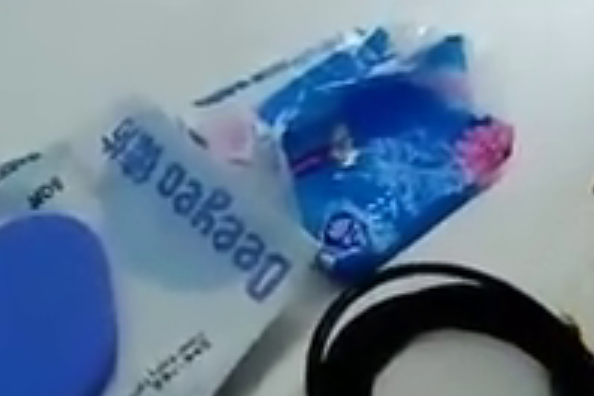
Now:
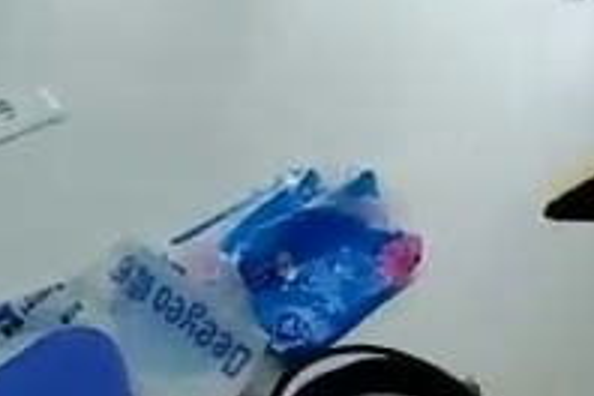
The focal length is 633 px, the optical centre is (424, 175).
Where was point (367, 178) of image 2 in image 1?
[452, 44]
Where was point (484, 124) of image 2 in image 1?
[573, 7]
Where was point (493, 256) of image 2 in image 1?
[589, 161]
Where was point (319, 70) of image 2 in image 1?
out of view
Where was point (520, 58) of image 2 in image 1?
out of view
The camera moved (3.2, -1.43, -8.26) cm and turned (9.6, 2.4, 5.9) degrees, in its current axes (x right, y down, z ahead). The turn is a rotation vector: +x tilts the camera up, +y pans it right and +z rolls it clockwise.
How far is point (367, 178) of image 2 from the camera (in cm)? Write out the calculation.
Match in image 1: (452, 44)
Lens distortion: small
Without the rotation = (452, 44) rotated by (-9.6, -2.4, -5.9) degrees = (417, 151)
Parallax in x = 417 - 367 = 50 px
Pixels from centre = 417 - 424 = -7 px
Depth = (focal length * move right - pixels from centre * move ahead) / parallax = (633 * 3.2 - (-7) * (-8.26)) / 50 = (2025.6 - 57.82) / 50 = 1967.78 / 50 = 39.4 cm
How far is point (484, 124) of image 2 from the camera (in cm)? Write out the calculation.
Match in image 1: (573, 7)
Lens distortion: too large to triangulate
Estimated depth ≈ 58.5 cm
